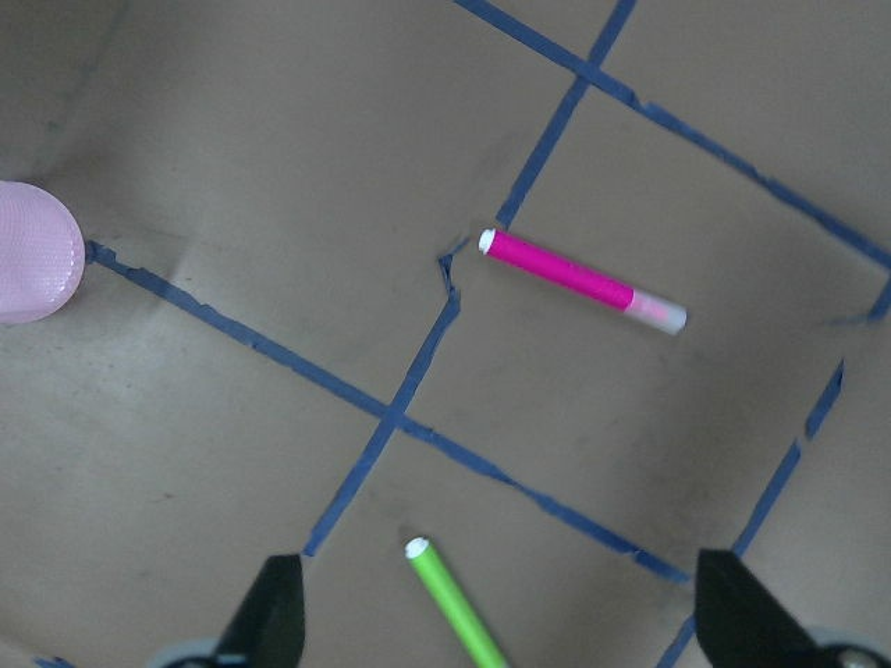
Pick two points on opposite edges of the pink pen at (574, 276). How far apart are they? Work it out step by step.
True span: about 13.5 cm
Opposite edges: (479, 236), (684, 324)
Apparent span = sqrt((684 - 479)^2 + (324 - 236)^2) = 223 px
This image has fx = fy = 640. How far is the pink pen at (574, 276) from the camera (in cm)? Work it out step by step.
Distance = focal length * true span / apparent span = 640 * 13.5 / 223 = 38.7 cm
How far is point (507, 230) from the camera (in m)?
0.379
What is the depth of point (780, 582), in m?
0.406
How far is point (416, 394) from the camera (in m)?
0.383
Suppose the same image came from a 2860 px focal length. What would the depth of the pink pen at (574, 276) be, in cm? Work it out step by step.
Distance = focal length * true span / apparent span = 2860 * 13.5 / 223 = 173.1 cm
